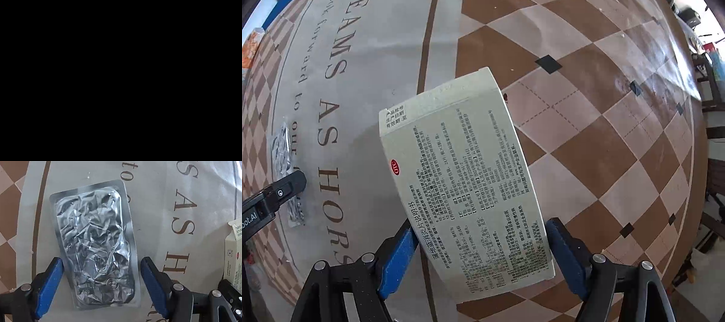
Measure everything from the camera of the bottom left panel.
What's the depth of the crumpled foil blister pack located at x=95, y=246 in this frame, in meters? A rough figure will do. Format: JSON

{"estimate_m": 0.10}

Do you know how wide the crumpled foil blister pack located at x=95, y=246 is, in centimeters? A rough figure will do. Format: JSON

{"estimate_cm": 6}

